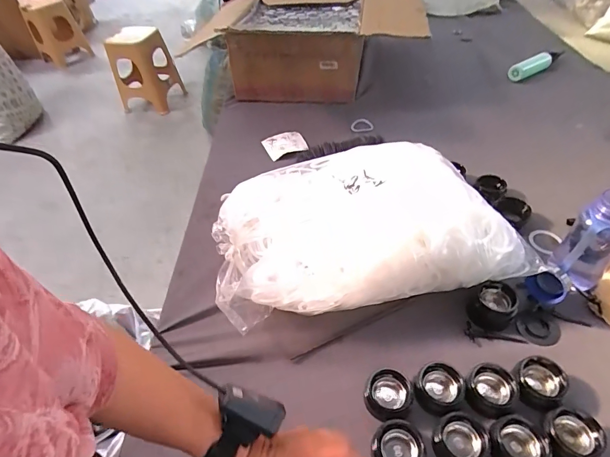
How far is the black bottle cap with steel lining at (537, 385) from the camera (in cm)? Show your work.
Endpoints: (516, 380), (568, 380)
Physical span ≈ 7.3 cm
Apparent span = 568 - 516 = 52 px
Focal length ≈ 380 px
Depth = focal length · physical span / apparent span = 380 · 7.3 / 52 = 53.3 cm
